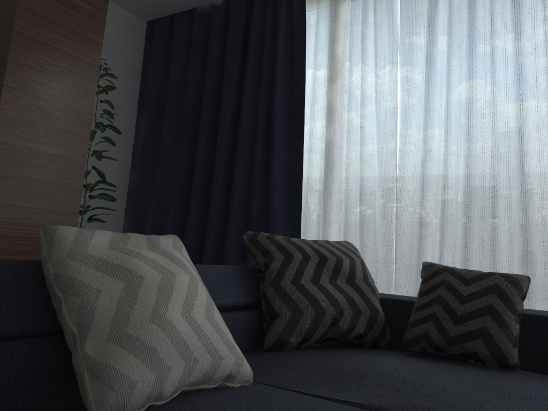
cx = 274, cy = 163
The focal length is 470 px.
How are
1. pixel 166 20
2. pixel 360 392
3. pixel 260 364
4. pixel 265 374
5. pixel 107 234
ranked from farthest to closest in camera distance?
pixel 166 20 > pixel 260 364 > pixel 265 374 > pixel 360 392 > pixel 107 234

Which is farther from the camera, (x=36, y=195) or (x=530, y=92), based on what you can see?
(x=530, y=92)

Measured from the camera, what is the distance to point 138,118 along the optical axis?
3967mm

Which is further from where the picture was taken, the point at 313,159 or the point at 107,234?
the point at 313,159

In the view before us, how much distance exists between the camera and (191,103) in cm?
365

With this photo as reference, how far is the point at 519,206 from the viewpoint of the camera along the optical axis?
7.86 ft

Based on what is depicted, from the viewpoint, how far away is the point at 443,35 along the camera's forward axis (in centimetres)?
283

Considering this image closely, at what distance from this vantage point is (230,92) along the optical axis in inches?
135

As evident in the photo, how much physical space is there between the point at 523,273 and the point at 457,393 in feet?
4.32

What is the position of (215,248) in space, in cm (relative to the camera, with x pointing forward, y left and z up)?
(328, 41, -59)

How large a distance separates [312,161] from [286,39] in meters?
0.91

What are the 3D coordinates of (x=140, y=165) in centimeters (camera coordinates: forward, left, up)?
(381, 108, -2)

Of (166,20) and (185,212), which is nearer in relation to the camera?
(185,212)

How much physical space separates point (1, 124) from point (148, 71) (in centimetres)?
213

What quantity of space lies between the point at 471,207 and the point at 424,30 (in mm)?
1128

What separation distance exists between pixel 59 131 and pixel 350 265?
1465 millimetres

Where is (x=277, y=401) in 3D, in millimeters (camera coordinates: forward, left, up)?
(1112, -8, -559)

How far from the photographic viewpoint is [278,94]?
10.6 feet

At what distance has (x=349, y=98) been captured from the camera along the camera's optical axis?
3.02 m

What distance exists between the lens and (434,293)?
1.84m

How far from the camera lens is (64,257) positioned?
3.42 ft

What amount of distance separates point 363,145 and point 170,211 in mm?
1573

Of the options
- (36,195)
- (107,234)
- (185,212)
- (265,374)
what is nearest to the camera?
(107,234)
